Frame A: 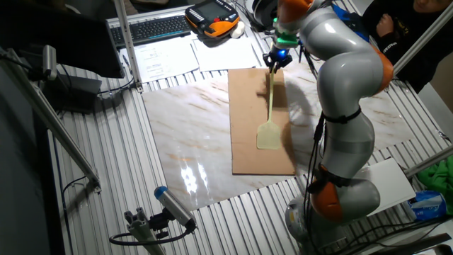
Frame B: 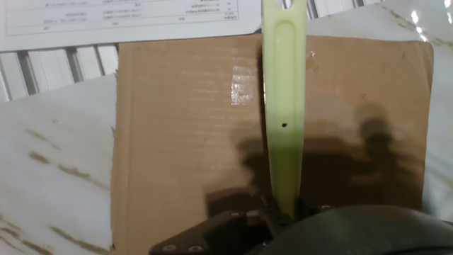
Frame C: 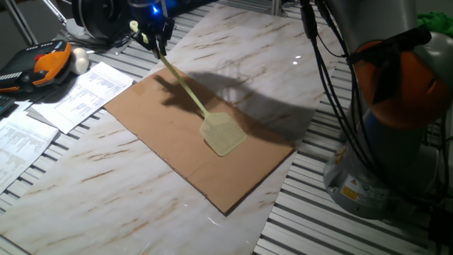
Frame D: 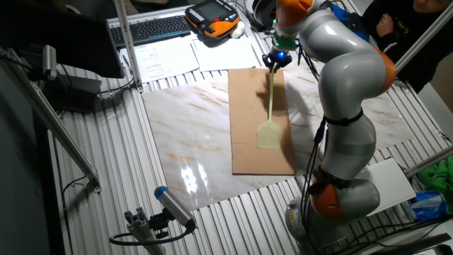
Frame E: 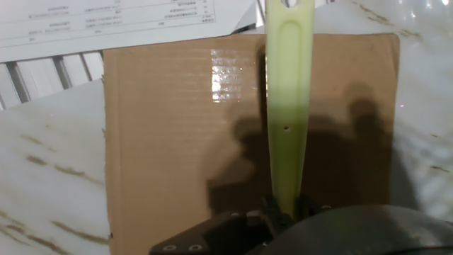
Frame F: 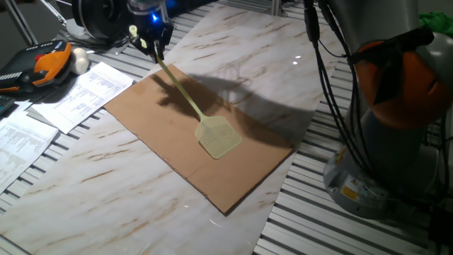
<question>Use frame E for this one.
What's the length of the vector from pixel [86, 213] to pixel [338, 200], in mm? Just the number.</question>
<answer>262</answer>
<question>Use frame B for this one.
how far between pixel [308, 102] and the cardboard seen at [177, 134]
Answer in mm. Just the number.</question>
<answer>125</answer>
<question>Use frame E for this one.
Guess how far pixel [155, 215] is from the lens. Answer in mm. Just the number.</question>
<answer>330</answer>
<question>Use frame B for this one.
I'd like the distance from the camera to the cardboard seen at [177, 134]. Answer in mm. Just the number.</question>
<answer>298</answer>
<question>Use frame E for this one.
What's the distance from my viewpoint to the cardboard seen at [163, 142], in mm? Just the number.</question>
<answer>322</answer>
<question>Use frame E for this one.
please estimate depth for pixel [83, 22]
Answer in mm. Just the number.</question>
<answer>310</answer>
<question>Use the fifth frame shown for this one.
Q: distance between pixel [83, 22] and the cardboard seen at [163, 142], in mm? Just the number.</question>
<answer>137</answer>
